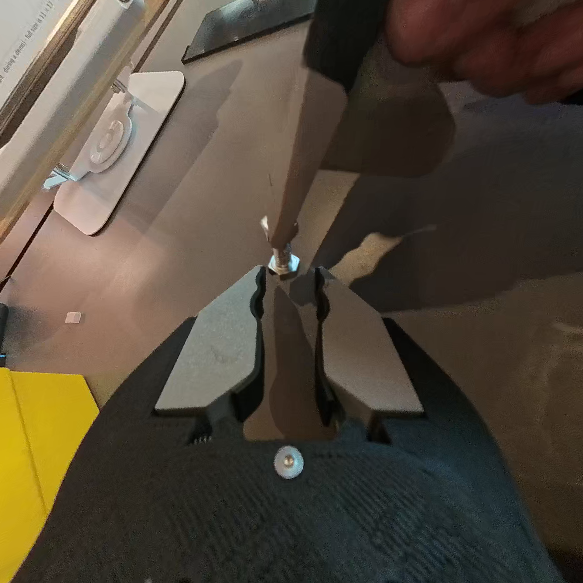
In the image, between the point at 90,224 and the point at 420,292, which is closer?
the point at 420,292

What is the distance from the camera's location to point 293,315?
0.157 meters

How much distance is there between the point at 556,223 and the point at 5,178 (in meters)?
0.351

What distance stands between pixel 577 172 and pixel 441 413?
139mm

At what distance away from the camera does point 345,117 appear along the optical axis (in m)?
0.082

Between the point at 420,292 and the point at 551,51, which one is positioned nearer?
the point at 551,51

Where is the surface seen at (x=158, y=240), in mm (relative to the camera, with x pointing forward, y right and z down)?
(236, -128, -49)

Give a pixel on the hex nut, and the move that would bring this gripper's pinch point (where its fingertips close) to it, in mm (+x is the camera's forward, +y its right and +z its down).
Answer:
(283, 265), offset (-16, -4, 0)

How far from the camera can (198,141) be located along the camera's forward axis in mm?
250

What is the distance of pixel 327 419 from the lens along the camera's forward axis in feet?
0.426

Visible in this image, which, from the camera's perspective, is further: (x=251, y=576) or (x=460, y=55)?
(x=460, y=55)

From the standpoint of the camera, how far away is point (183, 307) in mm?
199

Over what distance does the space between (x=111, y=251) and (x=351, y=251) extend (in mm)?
259

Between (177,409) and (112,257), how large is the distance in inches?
10.41

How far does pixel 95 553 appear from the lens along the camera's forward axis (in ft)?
0.128

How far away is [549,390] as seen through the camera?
3.94 inches

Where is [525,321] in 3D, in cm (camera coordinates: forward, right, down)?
(10.9, 10.4, 1.3)

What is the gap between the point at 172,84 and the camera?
0.296 metres
